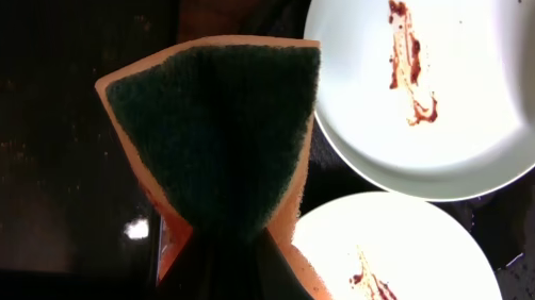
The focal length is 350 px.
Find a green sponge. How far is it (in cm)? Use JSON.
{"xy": [213, 109], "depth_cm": 8.5}
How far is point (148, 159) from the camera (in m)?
0.083
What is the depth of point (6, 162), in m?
0.213
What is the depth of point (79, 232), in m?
0.220
